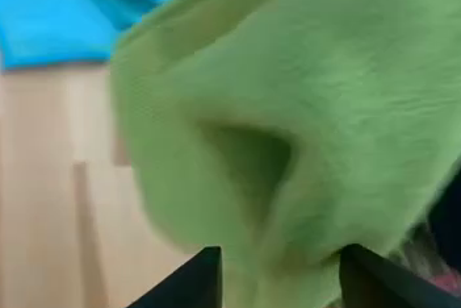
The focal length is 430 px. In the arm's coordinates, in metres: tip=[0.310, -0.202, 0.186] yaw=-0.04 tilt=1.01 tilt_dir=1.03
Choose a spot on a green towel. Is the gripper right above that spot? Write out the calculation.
Green towel: pixel (317, 78)
Where the gripper would land: (265, 270)
Error right in the image ≈ -0.018 m, after correcting for the viewing angle (in raw pixels, the point is right of the landing spot)
Error up in the image ≈ 0.028 m
Image right, in the arm's axes = (cos(yaw), sin(yaw)) = (cos(-0.04), sin(-0.04)) = (0.999, -0.040)
Image up, in the arm's axes = (-sin(yaw), cos(yaw)) = (0.040, 0.999)
Move = error right * image right + error up * image up = -0.018 * (0.999, -0.040) + 0.028 * (0.040, 0.999) = (-0.017, 0.029) m
Target = tip + move = (0.310, -0.202) + (-0.017, 0.029) = (0.293, -0.173) m
Distance to move = sqrt((-0.017)^2 + 0.029^2) = 0.034 m
Lined up (within 0.02 m)? 0.034 >= 0.02, so no
